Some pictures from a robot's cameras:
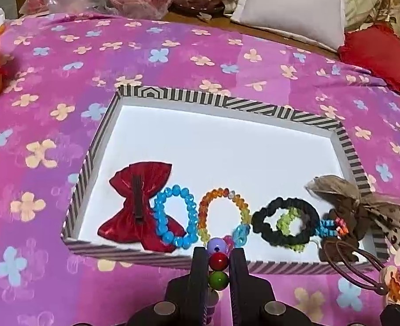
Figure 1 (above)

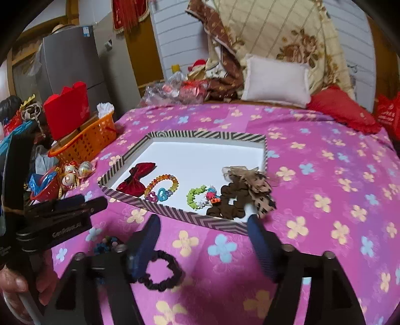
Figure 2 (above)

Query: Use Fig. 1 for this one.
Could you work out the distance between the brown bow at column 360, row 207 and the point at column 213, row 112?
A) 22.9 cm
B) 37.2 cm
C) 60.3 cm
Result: A
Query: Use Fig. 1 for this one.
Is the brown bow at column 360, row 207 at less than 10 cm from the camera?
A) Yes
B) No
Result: B
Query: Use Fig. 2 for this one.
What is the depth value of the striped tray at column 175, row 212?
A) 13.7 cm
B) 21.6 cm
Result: B
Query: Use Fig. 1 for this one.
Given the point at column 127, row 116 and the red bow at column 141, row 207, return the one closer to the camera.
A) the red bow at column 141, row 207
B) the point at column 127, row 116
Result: A
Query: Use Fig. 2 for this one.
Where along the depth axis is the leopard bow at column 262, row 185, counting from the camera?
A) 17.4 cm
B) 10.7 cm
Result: A
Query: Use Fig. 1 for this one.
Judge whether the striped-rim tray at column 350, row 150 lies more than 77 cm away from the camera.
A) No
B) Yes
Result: A
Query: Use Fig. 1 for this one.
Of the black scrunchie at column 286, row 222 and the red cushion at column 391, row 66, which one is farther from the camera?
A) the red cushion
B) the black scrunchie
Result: A
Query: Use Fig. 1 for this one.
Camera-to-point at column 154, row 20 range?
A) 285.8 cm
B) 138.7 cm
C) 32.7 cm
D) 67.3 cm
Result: D
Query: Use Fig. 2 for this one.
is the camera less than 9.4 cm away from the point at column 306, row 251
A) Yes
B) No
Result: B
